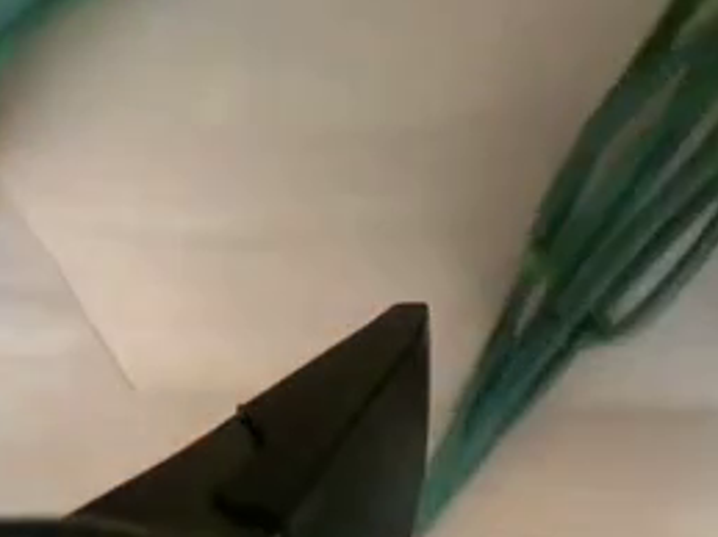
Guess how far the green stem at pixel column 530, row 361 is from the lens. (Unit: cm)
11.2 cm.
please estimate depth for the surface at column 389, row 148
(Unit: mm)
104 mm.
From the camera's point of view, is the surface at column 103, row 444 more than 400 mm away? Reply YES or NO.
NO.
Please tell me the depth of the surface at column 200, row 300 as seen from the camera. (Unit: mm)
131 mm.
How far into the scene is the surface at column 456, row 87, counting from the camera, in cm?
9.6 cm.
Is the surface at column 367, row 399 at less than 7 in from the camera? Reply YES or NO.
YES.
